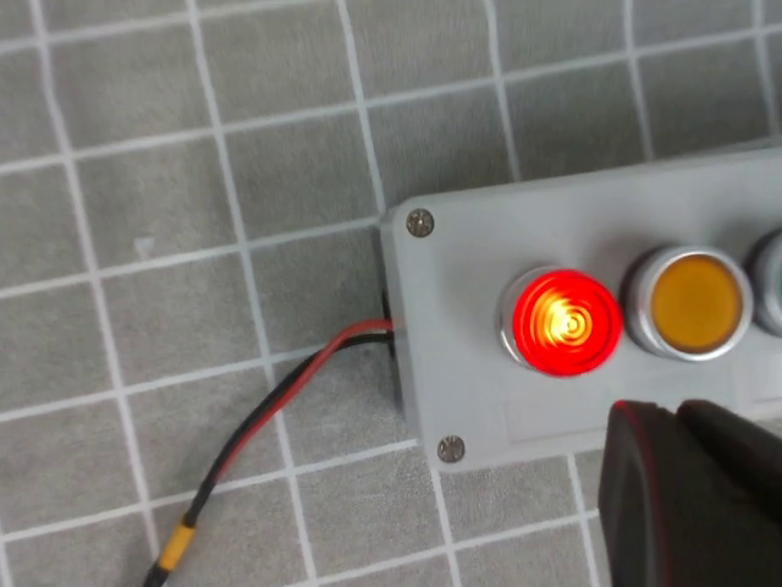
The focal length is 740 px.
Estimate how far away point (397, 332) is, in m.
0.20
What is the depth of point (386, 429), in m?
0.25
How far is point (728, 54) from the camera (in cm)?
25.7
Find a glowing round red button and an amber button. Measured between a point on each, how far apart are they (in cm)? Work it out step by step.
Glowing round red button: at (565, 321), depth ≈ 16.9 cm
Amber button: at (697, 302), depth ≈ 17.8 cm
Offset in the image plane ≈ 3.4 cm
Depth offset = 17.8 - 16.9 = 0.9 cm
Straight-line distance = sqrt(offset in the image plane^2 + depth offset^2) = sqrt(3.4^2 + 0.9^2) = 3.5 cm
